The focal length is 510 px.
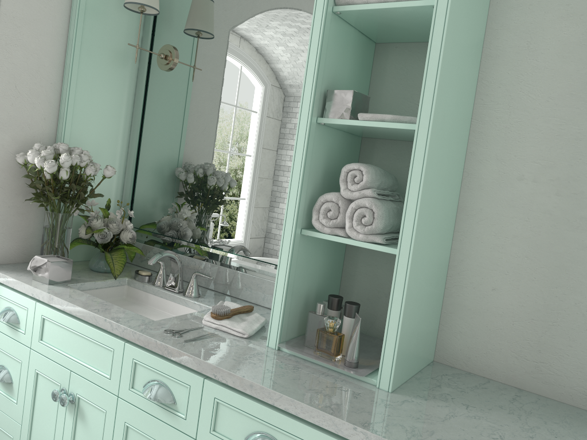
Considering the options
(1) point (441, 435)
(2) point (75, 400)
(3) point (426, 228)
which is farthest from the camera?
(2) point (75, 400)

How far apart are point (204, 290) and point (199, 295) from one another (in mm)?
129

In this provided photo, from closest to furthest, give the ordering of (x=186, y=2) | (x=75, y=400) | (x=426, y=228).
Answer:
(x=426, y=228), (x=75, y=400), (x=186, y=2)

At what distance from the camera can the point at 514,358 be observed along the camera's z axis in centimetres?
184

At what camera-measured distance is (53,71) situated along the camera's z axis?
2.61 metres

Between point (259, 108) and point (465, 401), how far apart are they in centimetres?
157

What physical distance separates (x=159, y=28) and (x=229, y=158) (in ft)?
3.07

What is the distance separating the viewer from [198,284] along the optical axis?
2660mm

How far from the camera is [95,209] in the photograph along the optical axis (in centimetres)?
287

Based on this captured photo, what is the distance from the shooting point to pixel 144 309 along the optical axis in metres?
2.49

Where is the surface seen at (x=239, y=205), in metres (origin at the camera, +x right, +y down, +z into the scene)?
(-0.27, 0.03, 2.55)

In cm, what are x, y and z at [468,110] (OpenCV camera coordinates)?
(65, -33, 190)

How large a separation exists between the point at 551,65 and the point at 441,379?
3.88ft

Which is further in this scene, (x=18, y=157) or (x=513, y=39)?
(x=18, y=157)

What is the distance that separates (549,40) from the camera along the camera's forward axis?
5.94 feet

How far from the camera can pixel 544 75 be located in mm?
1815

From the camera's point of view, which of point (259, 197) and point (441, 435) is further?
point (259, 197)

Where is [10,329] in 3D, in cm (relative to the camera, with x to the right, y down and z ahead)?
(-130, 60, 233)

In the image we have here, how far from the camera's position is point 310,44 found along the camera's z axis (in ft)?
6.03

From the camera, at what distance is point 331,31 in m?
1.86

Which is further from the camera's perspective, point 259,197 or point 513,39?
point 259,197

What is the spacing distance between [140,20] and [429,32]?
5.06ft

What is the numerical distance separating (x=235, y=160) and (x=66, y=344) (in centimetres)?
113
